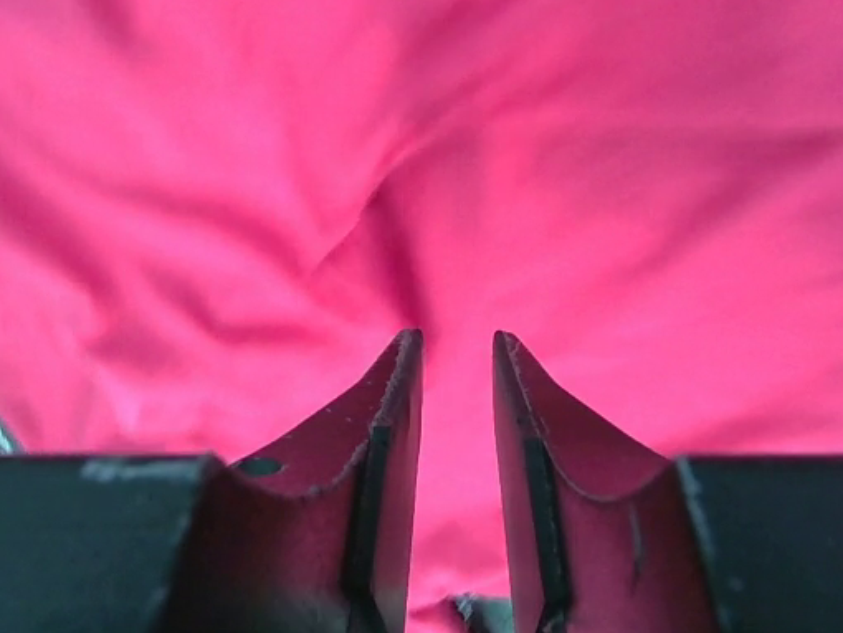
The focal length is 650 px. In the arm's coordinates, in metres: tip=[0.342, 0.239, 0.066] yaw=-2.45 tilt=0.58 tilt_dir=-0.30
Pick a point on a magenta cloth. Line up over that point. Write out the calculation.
Magenta cloth: at (645, 116)
Going straight down, the gripper lands at: (516, 263)
Offset right in the picture ~ 0.034 m
Offset up in the picture ~ 0.046 m
Picture right, in the arm's axes = (cos(yaw), sin(yaw)) = (cos(-2.45), sin(-2.45)) = (-0.770, -0.638)
Picture up, in the arm's axes = (-sin(yaw), cos(yaw)) = (0.638, -0.770)
Move = offset right * picture right + offset up * picture up = 0.034 * (-0.770, -0.638) + 0.046 * (0.638, -0.770) = (0.003, -0.057) m
Goal = tip + move = (0.342, 0.239) + (0.003, -0.057) = (0.345, 0.182) m
Distance to move = sqrt(0.003**2 + (-0.057)**2) = 0.057 m
Already lined up (within 0.02 m)? 0.057 >= 0.02, so no
